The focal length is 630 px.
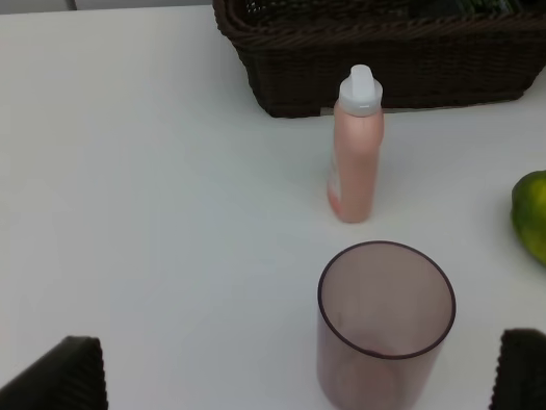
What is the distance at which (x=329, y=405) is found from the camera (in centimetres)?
38.2

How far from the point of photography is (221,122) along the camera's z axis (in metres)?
0.54

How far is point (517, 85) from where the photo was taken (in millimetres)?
532

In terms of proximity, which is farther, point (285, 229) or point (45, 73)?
point (45, 73)

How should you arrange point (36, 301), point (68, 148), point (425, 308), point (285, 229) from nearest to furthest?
1. point (425, 308)
2. point (36, 301)
3. point (285, 229)
4. point (68, 148)

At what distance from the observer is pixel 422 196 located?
487 mm

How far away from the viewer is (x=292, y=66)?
0.48 meters

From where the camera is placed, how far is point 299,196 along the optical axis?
1.600 ft

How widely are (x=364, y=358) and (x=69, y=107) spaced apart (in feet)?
1.22

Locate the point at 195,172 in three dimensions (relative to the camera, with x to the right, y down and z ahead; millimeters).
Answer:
(-62, -26, 504)

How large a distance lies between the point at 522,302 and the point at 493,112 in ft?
0.63

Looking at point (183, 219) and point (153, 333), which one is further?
point (183, 219)

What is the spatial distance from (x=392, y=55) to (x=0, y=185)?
318 mm

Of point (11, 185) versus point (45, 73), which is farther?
point (45, 73)

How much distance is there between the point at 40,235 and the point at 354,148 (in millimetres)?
236

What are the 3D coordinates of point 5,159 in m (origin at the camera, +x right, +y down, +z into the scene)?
(-0.214, -0.036, 0.513)

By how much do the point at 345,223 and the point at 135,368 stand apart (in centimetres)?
18.1

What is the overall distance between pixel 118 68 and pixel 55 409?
0.53 metres

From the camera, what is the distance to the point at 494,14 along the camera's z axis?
0.47 m

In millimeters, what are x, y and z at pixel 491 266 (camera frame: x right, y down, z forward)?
(154, 44, 445)

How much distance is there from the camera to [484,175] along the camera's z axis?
501mm

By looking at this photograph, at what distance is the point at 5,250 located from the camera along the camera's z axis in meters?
0.46

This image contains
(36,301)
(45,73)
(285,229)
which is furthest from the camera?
(45,73)
